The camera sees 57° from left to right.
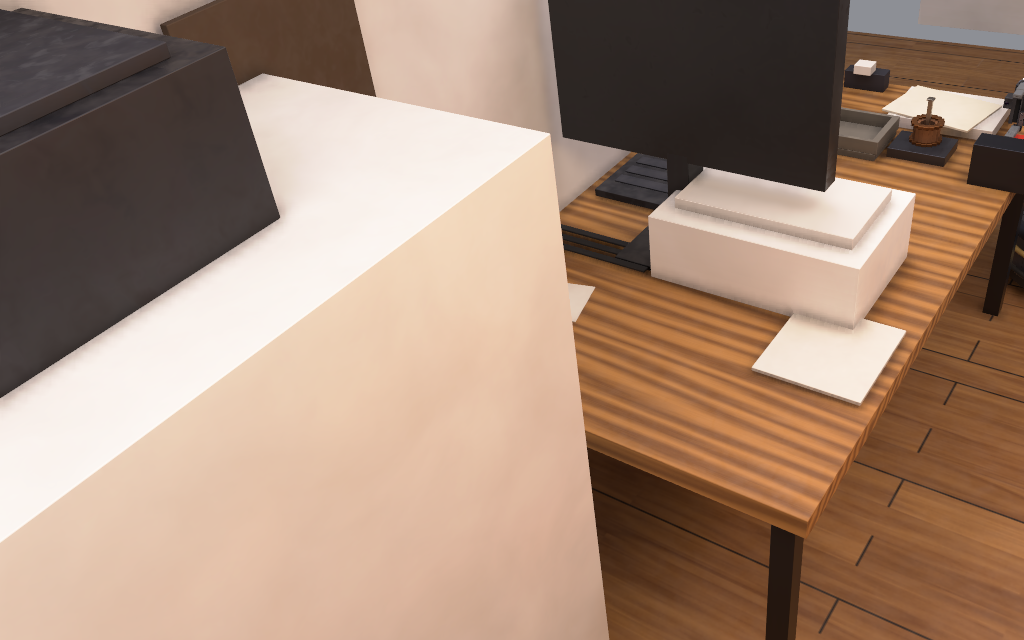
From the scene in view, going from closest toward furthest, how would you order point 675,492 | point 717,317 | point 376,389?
point 376,389
point 717,317
point 675,492

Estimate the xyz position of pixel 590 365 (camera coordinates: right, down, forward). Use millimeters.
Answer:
(179, 104, 2150)

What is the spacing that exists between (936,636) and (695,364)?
94.7 centimetres

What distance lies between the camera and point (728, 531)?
2646 millimetres

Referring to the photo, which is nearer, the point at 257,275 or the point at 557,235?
the point at 257,275

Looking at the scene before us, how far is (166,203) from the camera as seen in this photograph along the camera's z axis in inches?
44.15

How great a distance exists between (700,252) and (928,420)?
1.139 metres

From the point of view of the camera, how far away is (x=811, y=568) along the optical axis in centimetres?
251.2

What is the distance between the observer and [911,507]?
2.629 meters

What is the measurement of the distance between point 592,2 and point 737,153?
49.3cm

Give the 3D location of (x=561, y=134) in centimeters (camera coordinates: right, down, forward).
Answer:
(13.7, -51.5, 261.1)

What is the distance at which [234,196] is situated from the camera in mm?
1197

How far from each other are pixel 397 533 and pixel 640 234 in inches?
55.22

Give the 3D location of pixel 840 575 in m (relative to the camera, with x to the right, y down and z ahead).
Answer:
(0.867, 0.674, 2.483)

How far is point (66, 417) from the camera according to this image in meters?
0.984

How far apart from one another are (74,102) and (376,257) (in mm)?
375

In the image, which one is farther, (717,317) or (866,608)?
(866,608)

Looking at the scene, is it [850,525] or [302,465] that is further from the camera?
[850,525]

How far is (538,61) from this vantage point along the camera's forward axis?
2432mm

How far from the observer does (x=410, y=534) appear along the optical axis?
1368 millimetres

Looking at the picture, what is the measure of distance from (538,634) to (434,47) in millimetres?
1272

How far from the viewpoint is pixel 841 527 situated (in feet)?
8.549

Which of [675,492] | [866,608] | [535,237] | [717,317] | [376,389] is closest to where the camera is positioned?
[376,389]
